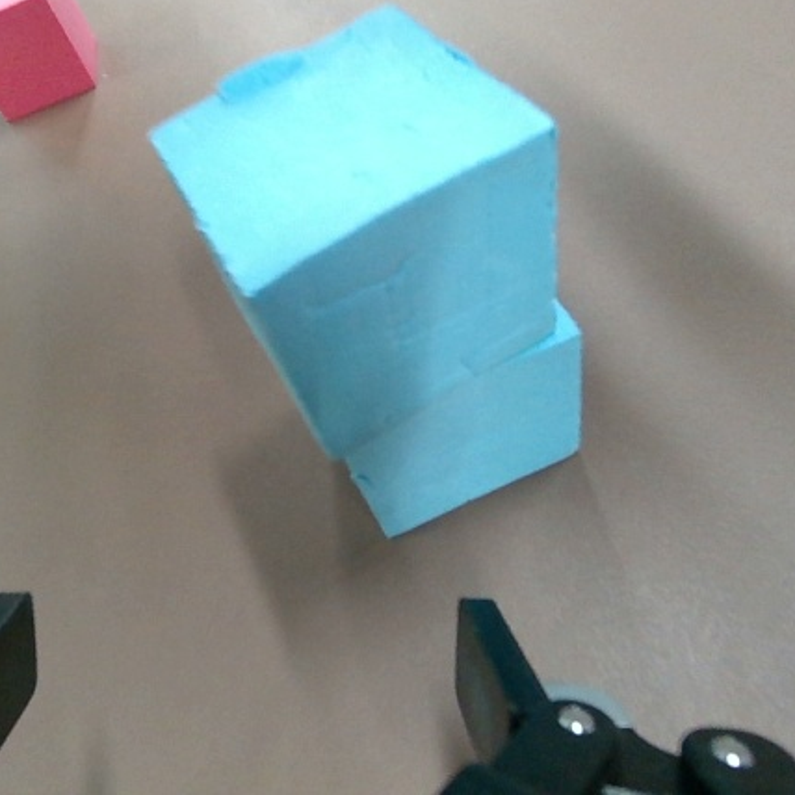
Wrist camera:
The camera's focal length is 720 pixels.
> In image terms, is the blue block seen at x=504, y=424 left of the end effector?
No
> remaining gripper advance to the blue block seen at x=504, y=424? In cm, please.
2.6
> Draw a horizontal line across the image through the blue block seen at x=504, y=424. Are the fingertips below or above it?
Below
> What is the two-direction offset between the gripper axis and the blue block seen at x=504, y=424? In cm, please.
right 6.4, up 3.8
